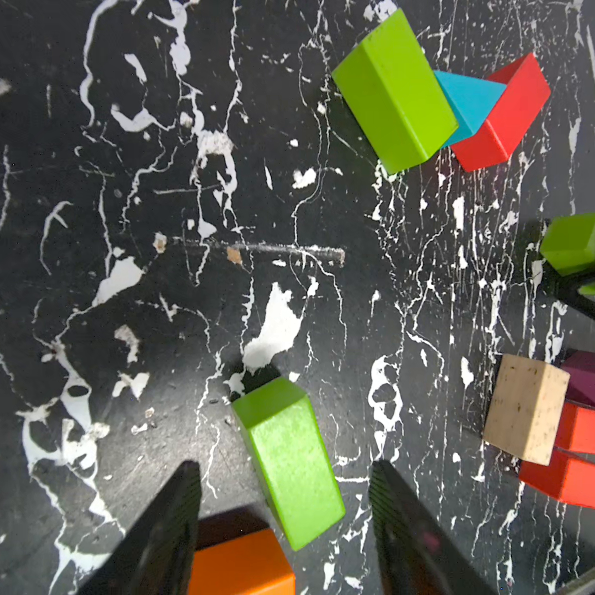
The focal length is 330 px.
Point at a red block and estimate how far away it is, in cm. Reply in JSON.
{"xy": [491, 145], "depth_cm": 18.7}
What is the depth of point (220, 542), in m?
0.161
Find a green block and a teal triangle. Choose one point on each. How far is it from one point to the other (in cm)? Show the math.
Green block: at (276, 414), depth ~ 13.8 cm
Teal triangle: at (471, 93), depth ~ 17.2 cm
Offset in the image plane ~ 17.5 cm
Depth offset = 17.2 - 13.8 = 3.4 cm
Distance = sqrt(offset in the image plane**2 + depth offset**2) = sqrt(17.5**2 + 3.4**2) = 17.8 cm
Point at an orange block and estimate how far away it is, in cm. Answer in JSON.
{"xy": [243, 566], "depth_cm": 14.7}
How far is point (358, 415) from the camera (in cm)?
18.9
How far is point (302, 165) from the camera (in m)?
0.168
